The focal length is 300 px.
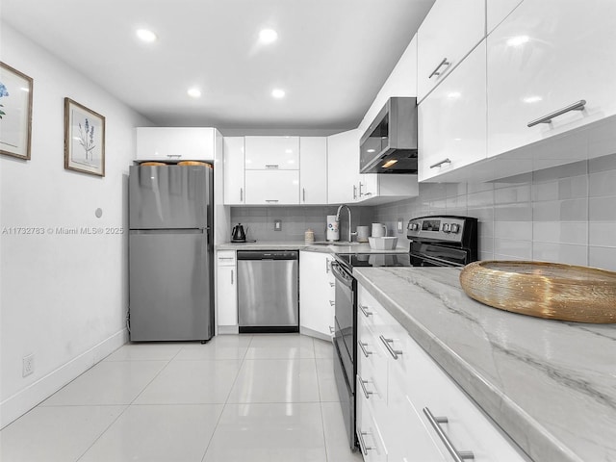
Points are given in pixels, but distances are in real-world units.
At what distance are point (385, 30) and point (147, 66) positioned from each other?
1.74 meters

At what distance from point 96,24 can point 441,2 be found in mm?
1935

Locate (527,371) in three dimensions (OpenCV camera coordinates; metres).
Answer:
(0.33, 0.21, 0.45)

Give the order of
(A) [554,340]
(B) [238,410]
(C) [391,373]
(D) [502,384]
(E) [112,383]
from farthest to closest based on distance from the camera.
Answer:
1. (E) [112,383]
2. (B) [238,410]
3. (C) [391,373]
4. (A) [554,340]
5. (D) [502,384]

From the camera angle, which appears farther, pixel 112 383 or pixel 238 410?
pixel 112 383

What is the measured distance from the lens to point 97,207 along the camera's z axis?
2543 mm

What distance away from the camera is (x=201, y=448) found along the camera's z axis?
1.53 m

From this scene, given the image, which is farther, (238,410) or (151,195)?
(151,195)

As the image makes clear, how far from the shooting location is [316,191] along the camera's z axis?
3484mm

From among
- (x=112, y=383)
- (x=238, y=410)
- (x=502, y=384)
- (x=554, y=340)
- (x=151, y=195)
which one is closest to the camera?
(x=502, y=384)

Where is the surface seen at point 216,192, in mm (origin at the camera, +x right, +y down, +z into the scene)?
(-961, -398, 3145)

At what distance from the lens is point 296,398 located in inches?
76.8

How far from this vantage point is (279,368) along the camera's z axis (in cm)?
237

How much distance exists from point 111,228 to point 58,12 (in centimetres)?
163

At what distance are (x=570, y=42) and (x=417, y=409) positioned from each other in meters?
0.90

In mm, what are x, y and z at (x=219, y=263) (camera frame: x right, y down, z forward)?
(-918, 336, 3133)

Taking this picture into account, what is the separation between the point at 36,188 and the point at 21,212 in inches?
7.5

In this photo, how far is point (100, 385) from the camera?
7.11 feet

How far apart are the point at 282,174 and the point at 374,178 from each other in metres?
1.29

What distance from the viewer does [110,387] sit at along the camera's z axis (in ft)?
7.02

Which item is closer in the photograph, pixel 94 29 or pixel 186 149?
pixel 94 29

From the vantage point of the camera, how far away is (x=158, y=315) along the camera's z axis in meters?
2.92

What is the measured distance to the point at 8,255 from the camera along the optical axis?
1.77 metres
